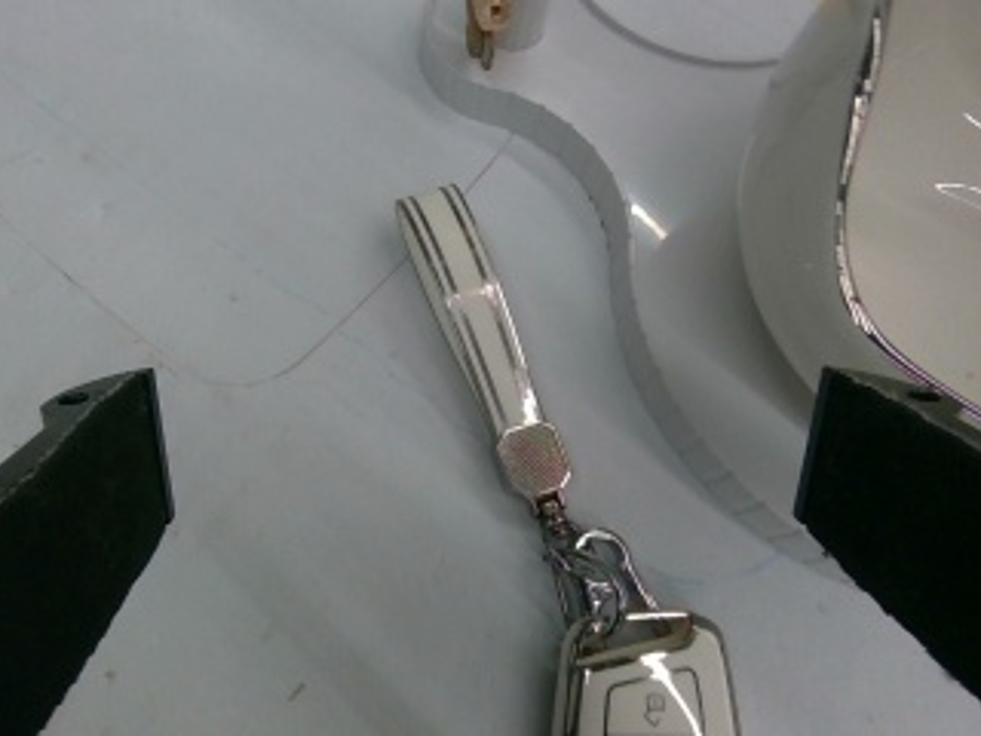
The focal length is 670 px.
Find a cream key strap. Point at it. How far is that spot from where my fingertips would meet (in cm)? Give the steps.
Where the fingertips would meet: at (462, 418), depth ≈ 11.2 cm
Cream key strap: at (439, 231), depth ≈ 18.2 cm
Ahead = object depth − fingertip depth = 18.2 − 11.2 = 7.0 cm
Right of the fingertips ≈ 0.0 cm
Down from the fingertips ≈ -4.6 cm
Straight-line distance = √(ahead² + right² + down²) = √(7.0² + 0.0² + (-4.6)²) = 8.4 cm
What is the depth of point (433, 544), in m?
0.168
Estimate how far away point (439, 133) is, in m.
0.212
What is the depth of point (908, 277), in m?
0.175
